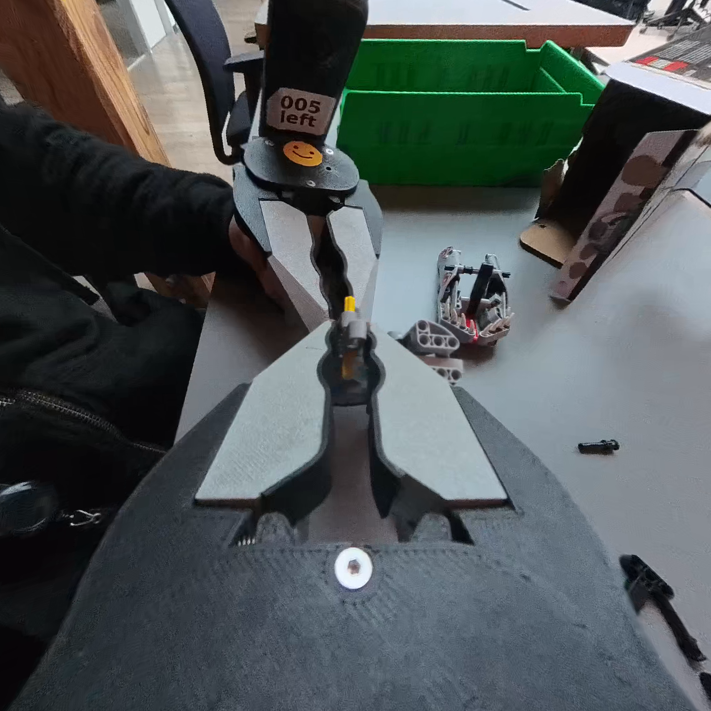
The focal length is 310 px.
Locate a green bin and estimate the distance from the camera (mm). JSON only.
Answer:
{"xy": [462, 118], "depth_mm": 344}

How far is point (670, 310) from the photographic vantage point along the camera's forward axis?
0.969ft

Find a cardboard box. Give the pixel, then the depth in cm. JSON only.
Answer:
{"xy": [622, 205], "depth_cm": 23.0}

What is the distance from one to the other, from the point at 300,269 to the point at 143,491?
0.405ft

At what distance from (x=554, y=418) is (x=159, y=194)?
374mm

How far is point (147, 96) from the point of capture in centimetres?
257.1

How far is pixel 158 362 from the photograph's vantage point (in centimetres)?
24.8

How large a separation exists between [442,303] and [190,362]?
8.94 inches

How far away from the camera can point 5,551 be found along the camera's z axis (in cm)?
17.5

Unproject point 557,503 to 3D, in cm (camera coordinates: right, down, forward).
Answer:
(4.1, 3.0, 6.4)

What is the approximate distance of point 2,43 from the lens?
592mm

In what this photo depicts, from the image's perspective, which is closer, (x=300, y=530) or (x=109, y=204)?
(x=300, y=530)

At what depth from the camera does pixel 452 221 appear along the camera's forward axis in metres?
0.374

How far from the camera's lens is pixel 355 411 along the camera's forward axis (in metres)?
0.235

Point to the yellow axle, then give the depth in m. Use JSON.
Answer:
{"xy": [347, 365], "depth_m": 0.145}

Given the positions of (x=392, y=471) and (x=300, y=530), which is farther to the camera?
(x=300, y=530)

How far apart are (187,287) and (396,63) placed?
3.083ft

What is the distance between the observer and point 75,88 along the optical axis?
65.7cm

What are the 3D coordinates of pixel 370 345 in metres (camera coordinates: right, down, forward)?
(0.006, -0.004, 0.128)

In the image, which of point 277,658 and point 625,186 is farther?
point 625,186
